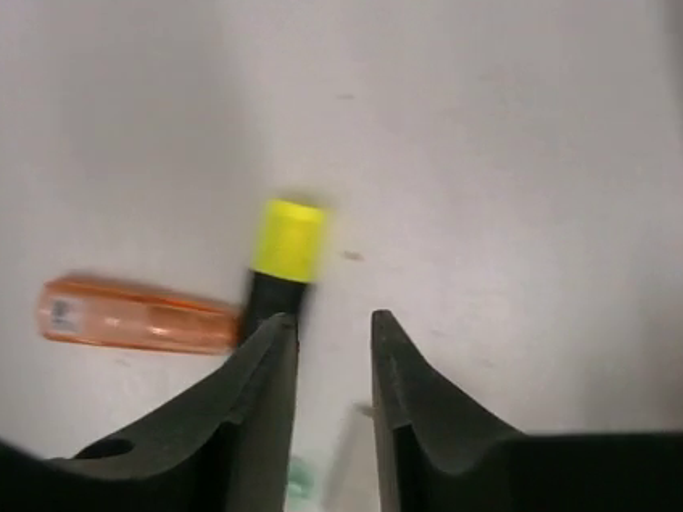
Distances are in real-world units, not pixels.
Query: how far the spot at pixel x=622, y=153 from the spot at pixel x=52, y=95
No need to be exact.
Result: The estimated distance from the spot at pixel x=52, y=95 to the spot at pixel x=622, y=153 is 10 inches.
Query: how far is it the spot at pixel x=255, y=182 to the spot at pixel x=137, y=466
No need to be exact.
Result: The segment joining the spot at pixel x=255, y=182 and the spot at pixel x=137, y=466 has a length of 9 inches.
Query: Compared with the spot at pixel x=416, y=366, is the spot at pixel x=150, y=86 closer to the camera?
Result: No.
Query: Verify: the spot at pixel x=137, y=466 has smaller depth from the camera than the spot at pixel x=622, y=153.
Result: Yes.
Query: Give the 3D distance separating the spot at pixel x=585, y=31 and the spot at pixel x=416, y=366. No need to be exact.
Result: The estimated distance from the spot at pixel x=416, y=366 to the spot at pixel x=585, y=31 is 9 inches.
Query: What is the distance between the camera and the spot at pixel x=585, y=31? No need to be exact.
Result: The z-distance from the camera to the spot at pixel x=585, y=31 is 11 inches.
